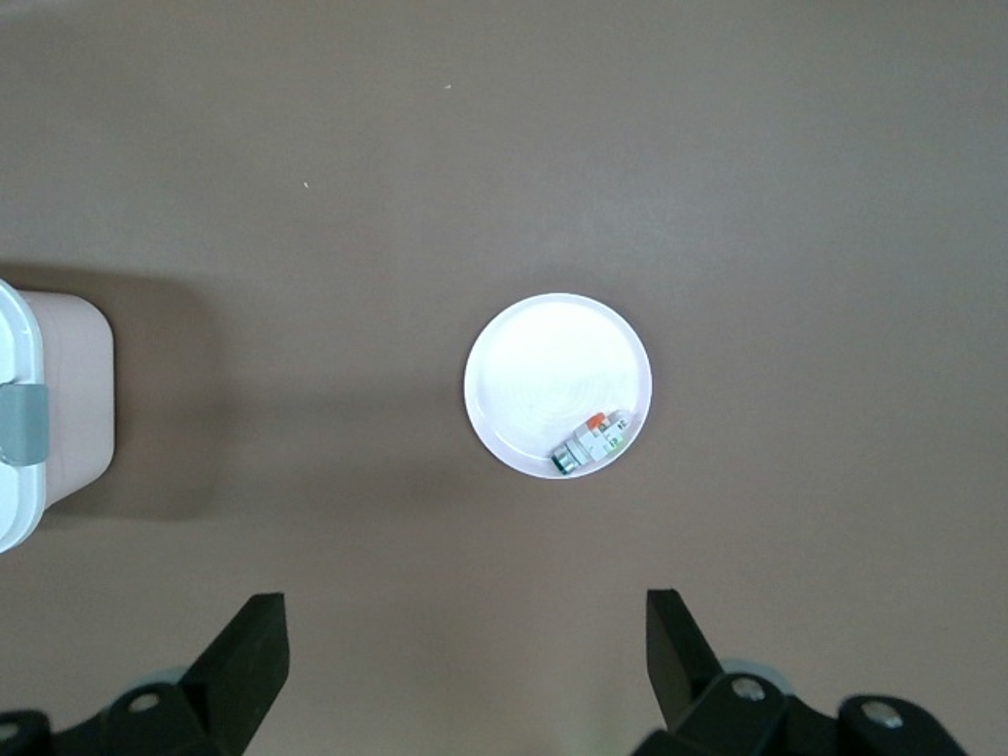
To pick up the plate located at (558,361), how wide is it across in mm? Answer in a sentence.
I'd say 185mm.
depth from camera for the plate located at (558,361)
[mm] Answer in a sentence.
It's about 609mm away.
